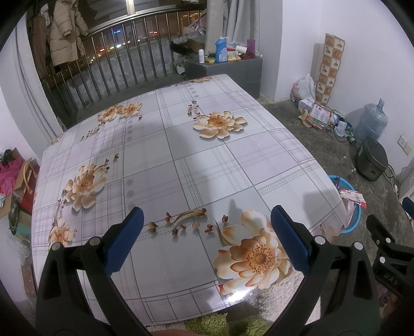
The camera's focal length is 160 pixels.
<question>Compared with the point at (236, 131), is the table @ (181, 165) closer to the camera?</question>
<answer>Yes.</answer>
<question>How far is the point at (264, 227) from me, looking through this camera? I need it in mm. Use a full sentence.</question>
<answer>Along the camera's viewing axis, the point at (264, 227) is 185 mm out.</answer>
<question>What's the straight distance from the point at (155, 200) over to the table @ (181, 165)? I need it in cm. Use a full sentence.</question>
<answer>From the point at (155, 200) to the table @ (181, 165) it is 7.5 cm.</answer>
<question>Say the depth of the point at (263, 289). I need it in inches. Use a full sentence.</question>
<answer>The point at (263, 289) lies at roughly 5.3 in from the camera.</answer>
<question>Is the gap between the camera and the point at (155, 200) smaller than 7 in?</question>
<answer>No.</answer>
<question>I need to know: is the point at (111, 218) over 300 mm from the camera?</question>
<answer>No.</answer>
